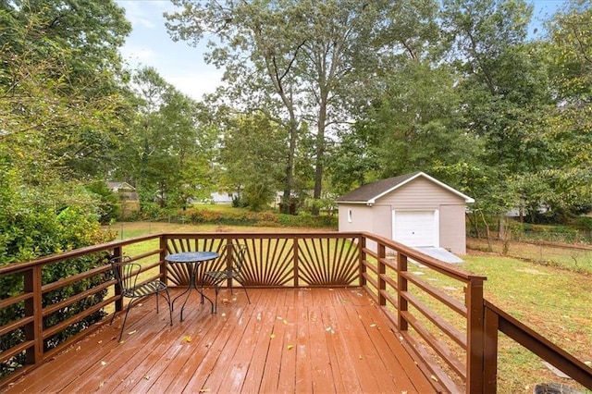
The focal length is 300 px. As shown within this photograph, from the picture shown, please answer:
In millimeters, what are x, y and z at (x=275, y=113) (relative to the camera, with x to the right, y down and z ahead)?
(-1283, -5160, 18375)

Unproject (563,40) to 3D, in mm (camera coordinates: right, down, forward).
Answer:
(6839, -4004, 7613)

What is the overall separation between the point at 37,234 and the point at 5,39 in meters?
10.0

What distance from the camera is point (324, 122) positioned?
60.6ft

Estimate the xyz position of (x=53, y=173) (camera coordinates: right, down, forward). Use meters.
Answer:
(-3.97, -0.39, 4.88)

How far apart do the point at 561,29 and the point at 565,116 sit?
222 cm

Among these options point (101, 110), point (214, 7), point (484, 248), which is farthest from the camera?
point (214, 7)

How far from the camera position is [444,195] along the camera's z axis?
11258 millimetres

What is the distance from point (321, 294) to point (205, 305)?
5.40 feet

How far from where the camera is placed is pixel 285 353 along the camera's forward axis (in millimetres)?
2707

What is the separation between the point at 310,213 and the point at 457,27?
536 inches

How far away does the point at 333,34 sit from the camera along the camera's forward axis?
16688mm

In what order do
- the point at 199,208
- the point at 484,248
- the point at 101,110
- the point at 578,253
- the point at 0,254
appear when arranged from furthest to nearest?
1. the point at 199,208
2. the point at 484,248
3. the point at 578,253
4. the point at 101,110
5. the point at 0,254

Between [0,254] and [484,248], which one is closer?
[0,254]

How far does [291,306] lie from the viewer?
12.9 ft

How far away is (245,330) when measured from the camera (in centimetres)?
322

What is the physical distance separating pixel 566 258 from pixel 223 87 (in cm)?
1799

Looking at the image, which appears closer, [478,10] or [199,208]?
[478,10]

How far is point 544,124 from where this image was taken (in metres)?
11.1

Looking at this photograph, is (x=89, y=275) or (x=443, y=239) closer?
(x=89, y=275)

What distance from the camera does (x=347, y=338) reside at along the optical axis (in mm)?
2984

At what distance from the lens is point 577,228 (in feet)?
64.1

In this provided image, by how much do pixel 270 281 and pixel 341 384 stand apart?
2.73 meters
